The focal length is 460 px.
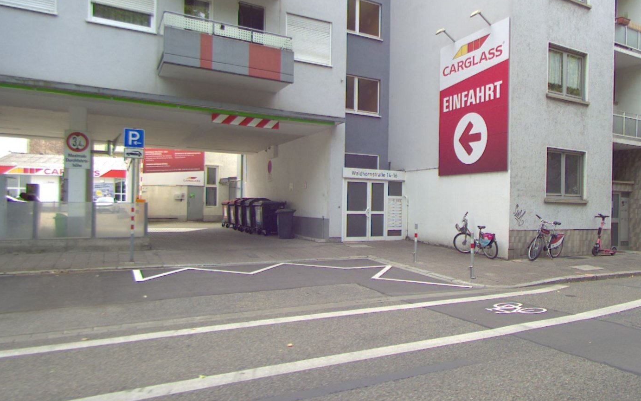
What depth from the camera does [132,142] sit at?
36.5 feet

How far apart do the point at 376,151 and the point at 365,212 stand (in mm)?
2787

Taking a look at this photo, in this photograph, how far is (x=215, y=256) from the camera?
11710 mm

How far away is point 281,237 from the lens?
1549cm

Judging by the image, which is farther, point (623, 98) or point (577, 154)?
point (623, 98)

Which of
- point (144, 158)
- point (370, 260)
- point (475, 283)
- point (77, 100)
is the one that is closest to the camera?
point (475, 283)

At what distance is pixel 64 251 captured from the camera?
11.8 m

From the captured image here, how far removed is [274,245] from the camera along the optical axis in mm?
13716

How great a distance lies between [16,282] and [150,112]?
279 inches

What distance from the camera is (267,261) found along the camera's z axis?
35.7 ft

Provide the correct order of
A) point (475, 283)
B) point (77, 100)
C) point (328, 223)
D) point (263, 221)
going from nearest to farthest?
point (475, 283), point (77, 100), point (328, 223), point (263, 221)

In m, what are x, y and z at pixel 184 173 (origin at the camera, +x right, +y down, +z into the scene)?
(-8.07, -1.54, 28.64)

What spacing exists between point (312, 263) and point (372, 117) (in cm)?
828

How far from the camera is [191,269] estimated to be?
9.85 m

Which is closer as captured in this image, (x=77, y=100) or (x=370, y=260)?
(x=370, y=260)

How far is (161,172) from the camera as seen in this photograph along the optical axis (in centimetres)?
2816

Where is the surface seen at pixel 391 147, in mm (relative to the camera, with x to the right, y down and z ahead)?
(2724, -1935, 17215)

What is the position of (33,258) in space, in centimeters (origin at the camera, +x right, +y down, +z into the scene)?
(-616, 122, 1067)

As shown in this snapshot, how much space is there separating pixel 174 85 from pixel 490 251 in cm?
982

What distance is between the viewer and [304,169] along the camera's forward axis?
1711 centimetres

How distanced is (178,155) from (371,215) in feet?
53.7

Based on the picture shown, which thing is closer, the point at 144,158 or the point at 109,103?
the point at 109,103

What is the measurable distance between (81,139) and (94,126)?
5128 mm
